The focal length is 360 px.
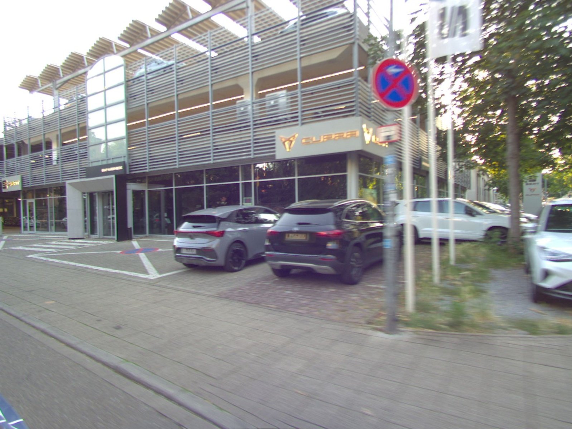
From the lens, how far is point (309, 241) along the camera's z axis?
652cm

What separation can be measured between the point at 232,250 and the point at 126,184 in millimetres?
11262

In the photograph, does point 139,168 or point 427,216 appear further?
point 139,168

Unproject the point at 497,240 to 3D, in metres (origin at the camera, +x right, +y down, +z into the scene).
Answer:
(5.30, 0.64, 9.21)

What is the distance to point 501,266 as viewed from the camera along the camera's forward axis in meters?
8.26

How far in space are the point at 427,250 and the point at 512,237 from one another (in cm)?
240

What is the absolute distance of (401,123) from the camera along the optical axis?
13.5 feet

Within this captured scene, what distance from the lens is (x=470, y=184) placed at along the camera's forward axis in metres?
42.9

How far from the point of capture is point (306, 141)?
39.7 feet

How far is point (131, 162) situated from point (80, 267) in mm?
8357

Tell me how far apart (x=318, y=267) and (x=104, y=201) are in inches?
694

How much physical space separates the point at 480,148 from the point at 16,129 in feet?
94.2

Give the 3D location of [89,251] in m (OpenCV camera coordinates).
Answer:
(-8.07, 1.47, 14.27)

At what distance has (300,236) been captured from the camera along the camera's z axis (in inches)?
260

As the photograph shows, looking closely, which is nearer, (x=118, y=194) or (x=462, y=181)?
(x=118, y=194)

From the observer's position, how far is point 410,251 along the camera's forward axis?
425 inches

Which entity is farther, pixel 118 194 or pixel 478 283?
pixel 118 194

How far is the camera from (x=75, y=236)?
61.6 ft

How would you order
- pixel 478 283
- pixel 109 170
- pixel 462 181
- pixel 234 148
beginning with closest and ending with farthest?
pixel 478 283 < pixel 234 148 < pixel 109 170 < pixel 462 181

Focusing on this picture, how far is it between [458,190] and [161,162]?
27.8m

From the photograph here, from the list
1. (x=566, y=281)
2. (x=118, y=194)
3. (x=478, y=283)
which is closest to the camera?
(x=566, y=281)

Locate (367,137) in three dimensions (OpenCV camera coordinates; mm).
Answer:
(2612, -2409, 11557)

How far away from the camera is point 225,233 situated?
8.20 metres
